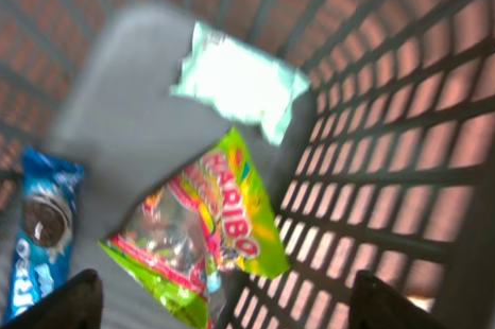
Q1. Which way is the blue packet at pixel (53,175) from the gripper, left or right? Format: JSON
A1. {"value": "left"}

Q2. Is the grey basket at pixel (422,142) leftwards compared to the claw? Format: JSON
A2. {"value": false}

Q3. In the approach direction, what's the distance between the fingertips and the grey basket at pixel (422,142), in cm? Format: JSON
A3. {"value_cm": 10.3}

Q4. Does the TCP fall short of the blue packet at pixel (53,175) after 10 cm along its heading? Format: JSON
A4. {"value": true}

